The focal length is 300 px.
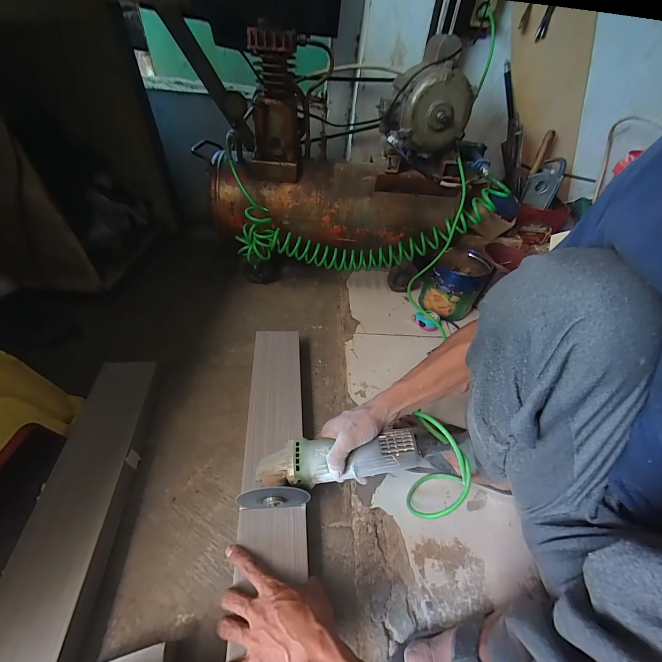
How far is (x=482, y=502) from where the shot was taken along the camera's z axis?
0.529 meters

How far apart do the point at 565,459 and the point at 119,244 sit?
0.924 meters

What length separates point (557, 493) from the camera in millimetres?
350

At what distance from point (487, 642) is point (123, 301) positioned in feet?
3.013

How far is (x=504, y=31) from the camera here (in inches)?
32.54

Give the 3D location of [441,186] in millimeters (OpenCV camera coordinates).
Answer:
(263, -344, 719)

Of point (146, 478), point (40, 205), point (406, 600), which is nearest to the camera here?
point (406, 600)

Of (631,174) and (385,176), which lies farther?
(385,176)

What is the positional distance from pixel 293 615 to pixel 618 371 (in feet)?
1.317

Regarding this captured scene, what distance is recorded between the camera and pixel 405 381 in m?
0.451

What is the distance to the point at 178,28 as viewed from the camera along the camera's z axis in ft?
2.092

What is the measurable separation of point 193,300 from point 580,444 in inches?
32.87

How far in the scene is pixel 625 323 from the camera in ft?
0.665

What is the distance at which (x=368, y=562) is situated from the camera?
0.468m

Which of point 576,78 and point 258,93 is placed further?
point 576,78

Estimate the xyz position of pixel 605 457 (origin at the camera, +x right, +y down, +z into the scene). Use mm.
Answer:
(272, 125, 299)

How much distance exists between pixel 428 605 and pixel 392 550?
0.078 metres

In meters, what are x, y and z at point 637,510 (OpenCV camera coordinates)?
(0.284, 0.167, 0.279)

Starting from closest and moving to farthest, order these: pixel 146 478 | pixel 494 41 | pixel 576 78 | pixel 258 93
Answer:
pixel 146 478, pixel 258 93, pixel 494 41, pixel 576 78

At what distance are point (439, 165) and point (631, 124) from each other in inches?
28.82

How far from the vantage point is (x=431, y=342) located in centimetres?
78.6

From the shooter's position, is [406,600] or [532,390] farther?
[406,600]

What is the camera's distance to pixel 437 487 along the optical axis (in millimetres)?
540
